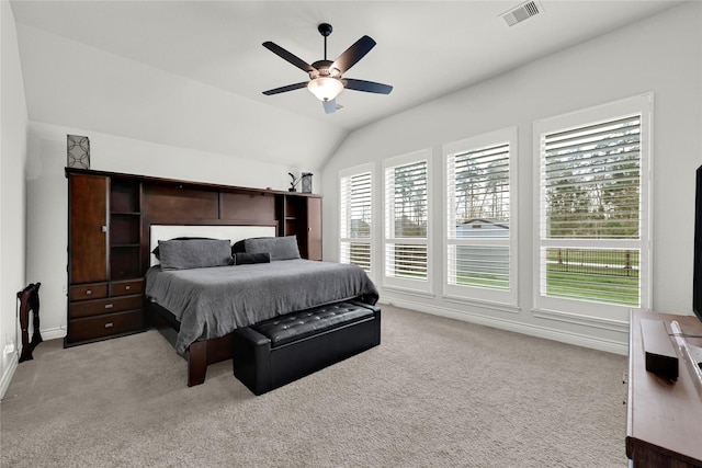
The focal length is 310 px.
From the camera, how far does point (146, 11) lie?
255cm

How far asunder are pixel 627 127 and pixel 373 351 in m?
3.20

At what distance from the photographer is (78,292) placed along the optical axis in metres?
3.24

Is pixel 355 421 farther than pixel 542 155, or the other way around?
pixel 542 155

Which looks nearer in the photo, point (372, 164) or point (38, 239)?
point (38, 239)

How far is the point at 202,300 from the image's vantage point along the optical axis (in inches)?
93.0

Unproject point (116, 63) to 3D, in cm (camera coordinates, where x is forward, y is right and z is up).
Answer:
(320, -245, 179)

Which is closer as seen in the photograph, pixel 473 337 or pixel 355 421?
pixel 355 421

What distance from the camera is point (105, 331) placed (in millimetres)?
3393

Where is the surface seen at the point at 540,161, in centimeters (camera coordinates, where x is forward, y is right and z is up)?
(337, 209, 80)

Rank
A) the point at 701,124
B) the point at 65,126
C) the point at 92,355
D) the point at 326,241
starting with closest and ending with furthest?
the point at 701,124
the point at 92,355
the point at 65,126
the point at 326,241

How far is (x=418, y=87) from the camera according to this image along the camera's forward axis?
13.0 feet

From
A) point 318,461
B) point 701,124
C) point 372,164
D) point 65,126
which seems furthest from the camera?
point 372,164

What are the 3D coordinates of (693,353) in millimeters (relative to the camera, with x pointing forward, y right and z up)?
(1406, 1575, -549)

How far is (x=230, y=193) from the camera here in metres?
4.90

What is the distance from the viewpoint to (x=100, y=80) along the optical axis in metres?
3.31

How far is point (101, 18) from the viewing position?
2.62 metres

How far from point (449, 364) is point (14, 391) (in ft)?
11.1

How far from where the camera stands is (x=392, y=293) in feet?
16.1

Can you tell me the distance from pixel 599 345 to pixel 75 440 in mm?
4182

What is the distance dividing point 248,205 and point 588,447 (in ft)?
15.9

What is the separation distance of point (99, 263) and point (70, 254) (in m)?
0.26

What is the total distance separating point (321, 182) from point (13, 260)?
4480 mm
